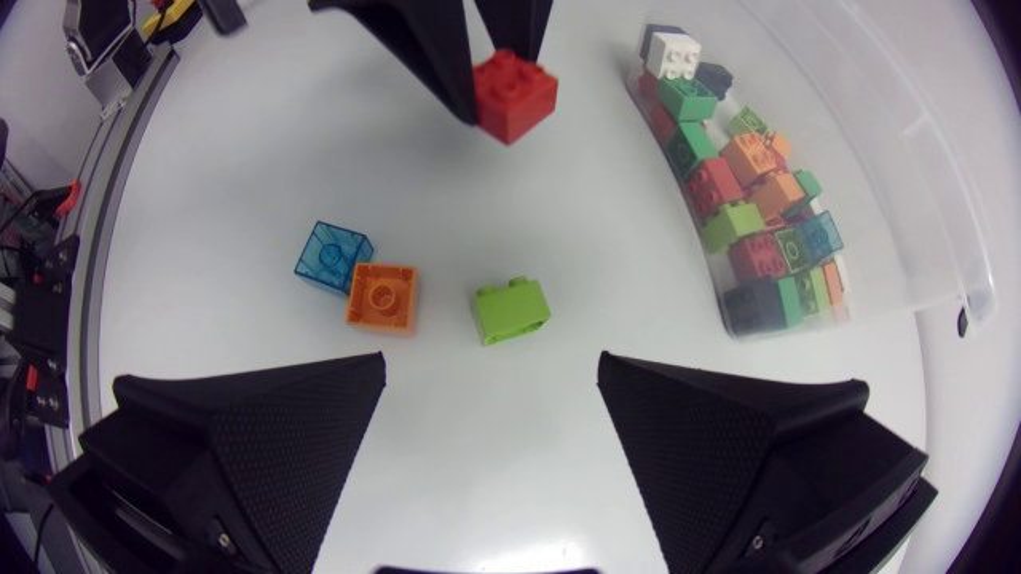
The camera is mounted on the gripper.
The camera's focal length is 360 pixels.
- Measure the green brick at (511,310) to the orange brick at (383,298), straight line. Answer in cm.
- I get 6.6 cm.
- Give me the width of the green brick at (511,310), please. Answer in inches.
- Around 0.9 in, I'd say.
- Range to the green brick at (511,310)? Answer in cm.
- Maybe 16.2 cm.
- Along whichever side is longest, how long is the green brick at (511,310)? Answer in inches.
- I'd guess 1.3 in.
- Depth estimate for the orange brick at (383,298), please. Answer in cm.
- Approximately 17.8 cm.
